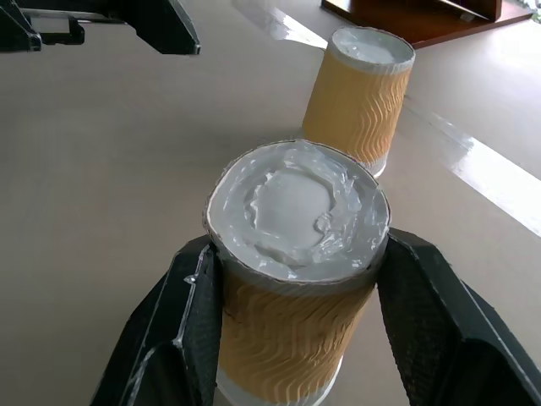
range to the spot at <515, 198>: 9.3 inches
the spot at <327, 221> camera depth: 3.7 inches
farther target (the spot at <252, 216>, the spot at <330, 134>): the spot at <330, 134>
